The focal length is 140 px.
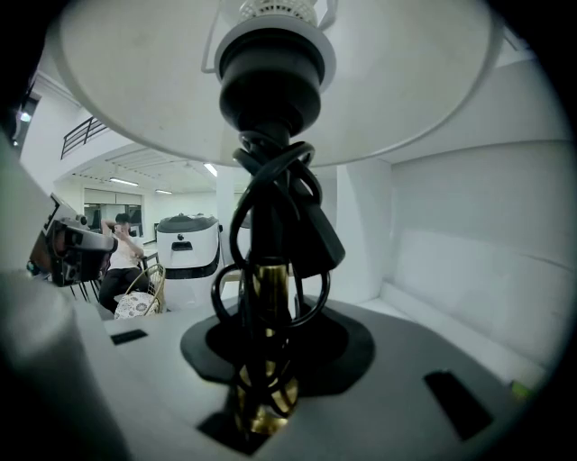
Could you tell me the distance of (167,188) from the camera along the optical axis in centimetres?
369.6

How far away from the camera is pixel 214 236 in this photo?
1.096 meters

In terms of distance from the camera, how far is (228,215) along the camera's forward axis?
5.990ft

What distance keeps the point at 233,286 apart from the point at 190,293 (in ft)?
2.311

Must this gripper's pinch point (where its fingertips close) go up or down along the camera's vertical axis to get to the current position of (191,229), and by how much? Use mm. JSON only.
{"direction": "up", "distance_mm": 61}

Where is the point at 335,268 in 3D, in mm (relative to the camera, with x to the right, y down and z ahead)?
(145, 116, 387)

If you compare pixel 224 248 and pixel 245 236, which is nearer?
pixel 245 236

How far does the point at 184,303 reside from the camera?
89.3 centimetres

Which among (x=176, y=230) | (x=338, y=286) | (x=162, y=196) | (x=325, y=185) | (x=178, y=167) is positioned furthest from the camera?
(x=162, y=196)

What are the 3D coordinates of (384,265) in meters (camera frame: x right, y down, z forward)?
(0.367, 0.132, 0.443)

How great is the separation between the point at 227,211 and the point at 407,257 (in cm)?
194.6

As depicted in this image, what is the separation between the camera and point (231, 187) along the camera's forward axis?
1.821m

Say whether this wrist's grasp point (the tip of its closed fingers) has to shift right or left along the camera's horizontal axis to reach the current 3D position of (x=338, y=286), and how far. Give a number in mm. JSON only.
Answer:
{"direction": "right", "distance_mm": 170}

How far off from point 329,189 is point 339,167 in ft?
1.000

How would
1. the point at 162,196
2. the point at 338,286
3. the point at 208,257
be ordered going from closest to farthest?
the point at 338,286 → the point at 208,257 → the point at 162,196

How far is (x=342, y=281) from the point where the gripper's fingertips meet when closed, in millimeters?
362

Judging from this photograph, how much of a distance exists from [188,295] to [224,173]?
160.7 centimetres

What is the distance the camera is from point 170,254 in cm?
85.0

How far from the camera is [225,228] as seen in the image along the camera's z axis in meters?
1.789

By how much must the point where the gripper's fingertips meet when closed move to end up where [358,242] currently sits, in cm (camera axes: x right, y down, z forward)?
(22.6, -1.5, 28.5)

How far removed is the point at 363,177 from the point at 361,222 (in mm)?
138

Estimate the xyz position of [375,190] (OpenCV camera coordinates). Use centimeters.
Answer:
(28.4, -12.8, 38.5)

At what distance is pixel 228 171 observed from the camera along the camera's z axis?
178.7 cm

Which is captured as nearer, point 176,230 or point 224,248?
point 176,230

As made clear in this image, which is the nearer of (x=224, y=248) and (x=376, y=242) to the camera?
(x=376, y=242)

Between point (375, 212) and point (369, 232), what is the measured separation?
0.068 m

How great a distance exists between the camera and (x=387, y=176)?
0.396 meters
